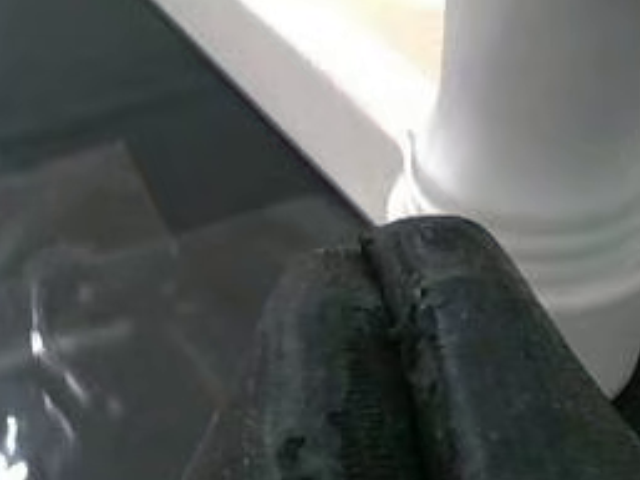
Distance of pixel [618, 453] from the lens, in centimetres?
Approximately 6.5 cm.

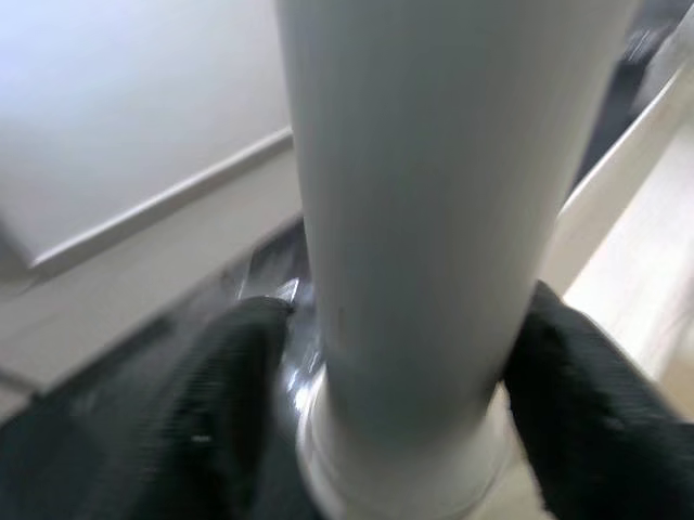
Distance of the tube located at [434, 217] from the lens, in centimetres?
Approximately 5.5 cm.

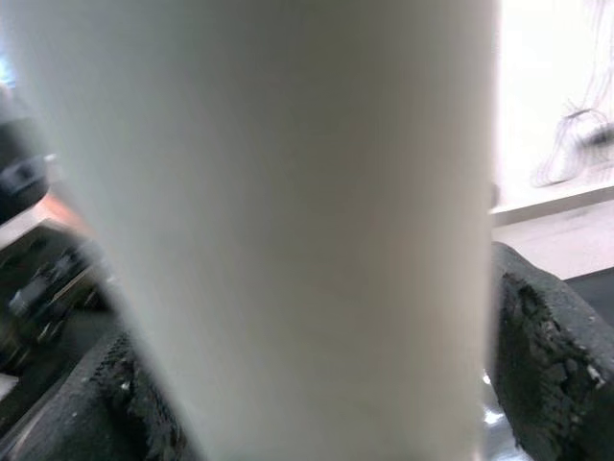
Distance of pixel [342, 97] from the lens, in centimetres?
Approximately 4.3 cm.

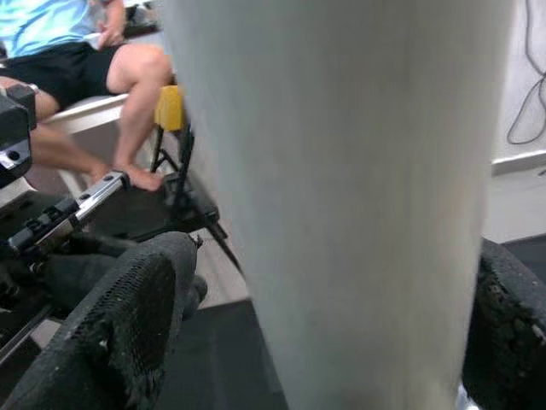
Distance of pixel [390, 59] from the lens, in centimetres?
Approximately 3.6 cm.

